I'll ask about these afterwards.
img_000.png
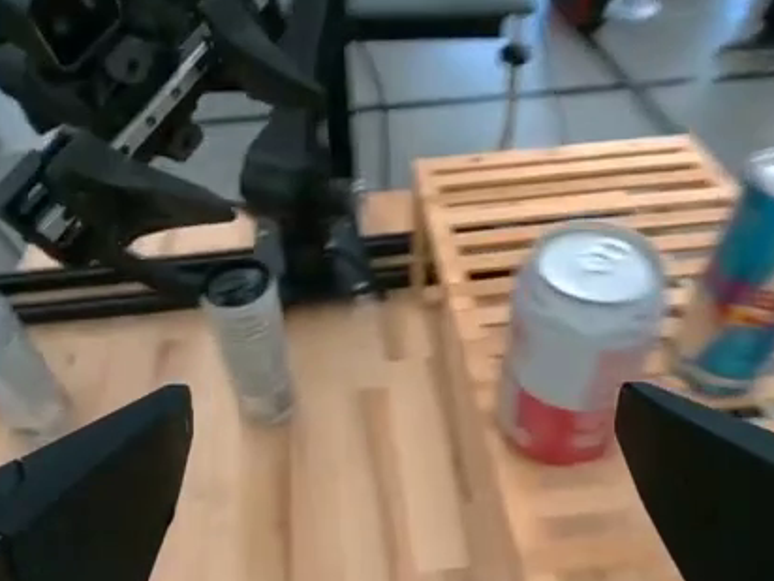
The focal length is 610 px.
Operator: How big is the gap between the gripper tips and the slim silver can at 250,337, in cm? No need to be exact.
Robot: 37 cm
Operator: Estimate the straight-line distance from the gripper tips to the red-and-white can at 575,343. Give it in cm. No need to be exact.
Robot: 16 cm
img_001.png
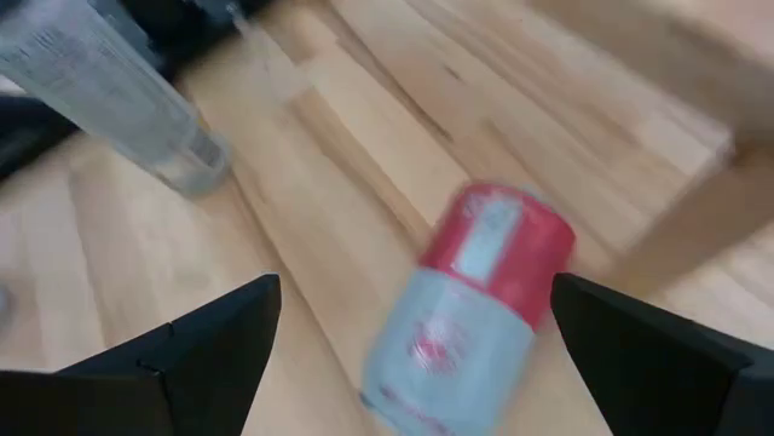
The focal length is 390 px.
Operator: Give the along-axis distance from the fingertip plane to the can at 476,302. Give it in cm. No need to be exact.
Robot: 5 cm
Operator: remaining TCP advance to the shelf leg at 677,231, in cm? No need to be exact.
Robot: 11 cm
